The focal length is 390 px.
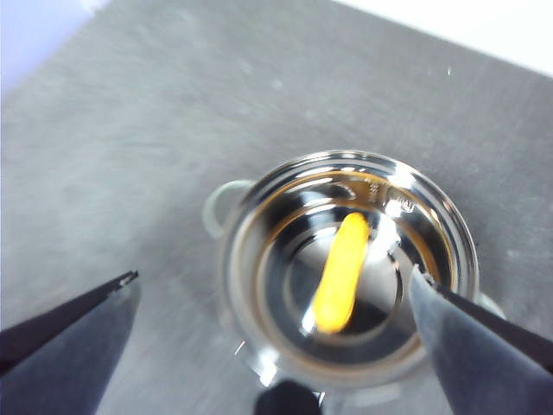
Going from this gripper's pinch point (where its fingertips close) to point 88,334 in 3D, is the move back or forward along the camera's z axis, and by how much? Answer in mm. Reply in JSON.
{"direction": "back", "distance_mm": 40}

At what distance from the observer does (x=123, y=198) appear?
58.3 cm

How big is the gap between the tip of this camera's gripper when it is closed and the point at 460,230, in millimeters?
270

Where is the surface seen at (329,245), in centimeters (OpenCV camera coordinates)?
(5.7, 4.9, 47.8)

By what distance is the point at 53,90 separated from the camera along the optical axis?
69.5 cm

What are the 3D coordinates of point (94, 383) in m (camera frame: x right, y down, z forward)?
(-0.048, 0.045, 0.099)

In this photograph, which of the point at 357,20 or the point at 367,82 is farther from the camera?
the point at 357,20

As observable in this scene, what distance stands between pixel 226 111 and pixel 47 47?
1.320 feet

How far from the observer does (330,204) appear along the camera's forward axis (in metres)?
0.449

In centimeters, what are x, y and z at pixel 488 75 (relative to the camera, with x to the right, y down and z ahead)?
(30.1, -19.2, 57.5)

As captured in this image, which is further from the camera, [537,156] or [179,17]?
[179,17]

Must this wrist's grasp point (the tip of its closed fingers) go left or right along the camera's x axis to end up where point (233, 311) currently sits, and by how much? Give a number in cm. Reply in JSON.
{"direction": "left", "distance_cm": 4.6}

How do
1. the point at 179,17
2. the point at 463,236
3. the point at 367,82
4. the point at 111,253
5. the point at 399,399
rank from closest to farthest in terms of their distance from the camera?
the point at 463,236 < the point at 399,399 < the point at 111,253 < the point at 367,82 < the point at 179,17

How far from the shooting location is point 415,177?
14.64 inches

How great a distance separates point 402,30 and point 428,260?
41.6 centimetres

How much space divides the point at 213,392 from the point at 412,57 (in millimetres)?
553

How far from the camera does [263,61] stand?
65.4 centimetres

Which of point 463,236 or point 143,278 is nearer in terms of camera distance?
point 463,236

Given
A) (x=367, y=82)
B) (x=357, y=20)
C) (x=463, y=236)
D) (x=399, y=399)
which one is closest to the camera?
(x=463, y=236)

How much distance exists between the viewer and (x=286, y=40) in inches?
26.22

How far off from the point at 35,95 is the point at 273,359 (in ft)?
2.137

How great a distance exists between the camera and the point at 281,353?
0.346 metres

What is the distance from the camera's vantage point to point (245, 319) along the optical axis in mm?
358

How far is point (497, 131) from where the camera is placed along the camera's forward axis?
1.765 ft

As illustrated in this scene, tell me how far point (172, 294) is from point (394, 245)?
0.948 feet

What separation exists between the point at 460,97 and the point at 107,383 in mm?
593

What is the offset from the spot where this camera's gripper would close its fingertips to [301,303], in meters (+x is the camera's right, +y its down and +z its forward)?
(0.021, 0.089, 0.324)
